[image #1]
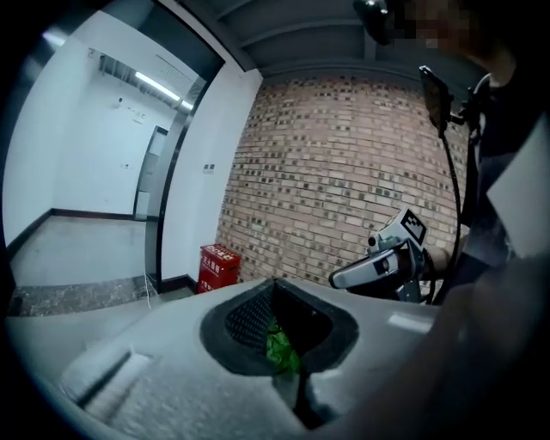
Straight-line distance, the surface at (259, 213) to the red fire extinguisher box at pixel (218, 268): fifty-eight centimetres.
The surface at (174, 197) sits one hundred one centimetres from the camera.
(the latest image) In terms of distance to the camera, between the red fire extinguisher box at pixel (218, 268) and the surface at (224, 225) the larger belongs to the surface at (224, 225).
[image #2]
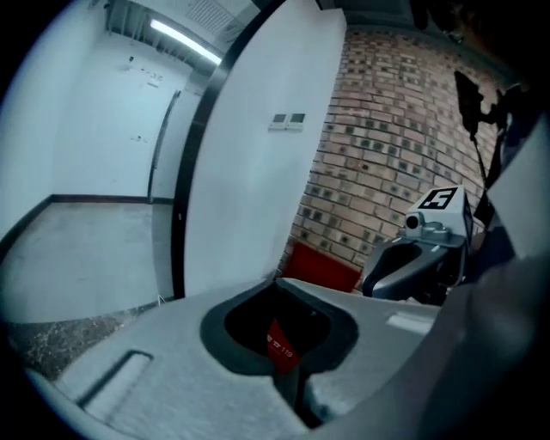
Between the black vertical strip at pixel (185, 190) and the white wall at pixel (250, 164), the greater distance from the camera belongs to the white wall.
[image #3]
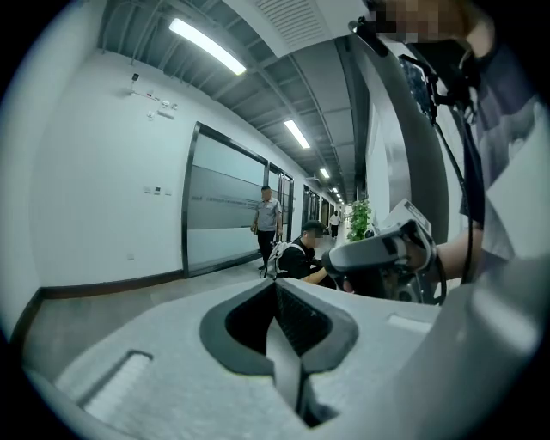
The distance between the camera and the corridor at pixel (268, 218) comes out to two hundred twenty-nine centimetres.
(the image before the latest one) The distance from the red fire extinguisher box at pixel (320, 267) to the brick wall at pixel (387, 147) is seventy centimetres.
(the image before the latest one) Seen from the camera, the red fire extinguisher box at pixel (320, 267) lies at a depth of sixty-five centimetres.
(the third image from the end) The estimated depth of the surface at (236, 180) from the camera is one hundred twenty-five centimetres.
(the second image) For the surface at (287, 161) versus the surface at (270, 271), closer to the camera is the surface at (287, 161).
